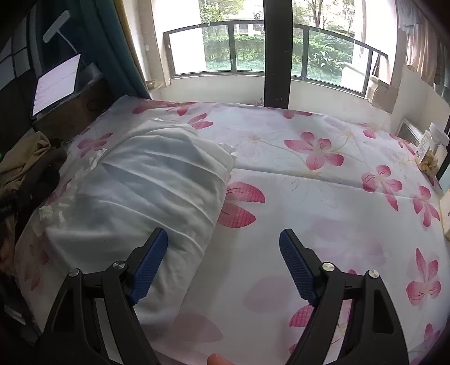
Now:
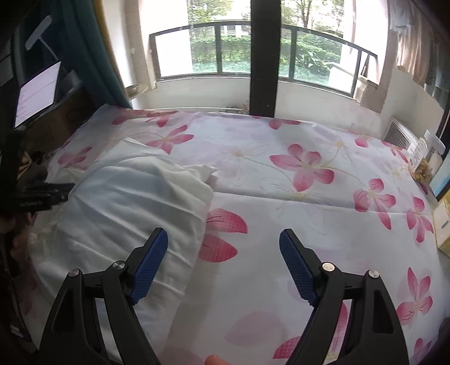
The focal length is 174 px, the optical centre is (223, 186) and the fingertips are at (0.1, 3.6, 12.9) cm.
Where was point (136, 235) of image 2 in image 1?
[165, 190]
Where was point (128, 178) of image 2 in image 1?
[157, 144]
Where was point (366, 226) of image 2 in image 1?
[373, 205]
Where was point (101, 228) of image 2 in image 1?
[128, 185]
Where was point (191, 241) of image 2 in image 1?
[214, 199]
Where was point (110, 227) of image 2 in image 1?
[139, 184]
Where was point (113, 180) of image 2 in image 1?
[142, 146]
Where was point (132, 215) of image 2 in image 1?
[162, 174]
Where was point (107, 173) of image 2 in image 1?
[136, 141]
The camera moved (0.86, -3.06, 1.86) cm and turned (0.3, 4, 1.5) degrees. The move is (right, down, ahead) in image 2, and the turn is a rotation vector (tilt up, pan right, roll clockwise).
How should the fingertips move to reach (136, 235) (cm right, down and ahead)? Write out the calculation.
Match in image 1: (165, 190)
Lens distortion: too large to triangulate
Estimated depth ≈ 11.6 cm
Right of the camera ≈ -6.6 cm
Down from the camera ≈ 3.7 cm
Offset = (right, down, depth) − fingertips = (-6.6, 3.7, 11.6) − (0.1, 3.6, 12.9) = (-6.7, 0.1, -1.3) cm
Between the fingers? no
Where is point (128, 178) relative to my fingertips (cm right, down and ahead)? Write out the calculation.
Match in image 1: (157, 144)
Lens distortion: too large to triangulate
Estimated depth ≈ 13.9 cm
Right of the camera ≈ -8.6 cm
Down from the camera ≈ -0.7 cm
Offset = (right, down, depth) − fingertips = (-8.6, -0.7, 13.9) − (0.1, 3.6, 12.9) = (-8.7, -4.3, 1.0) cm
Between the fingers? no
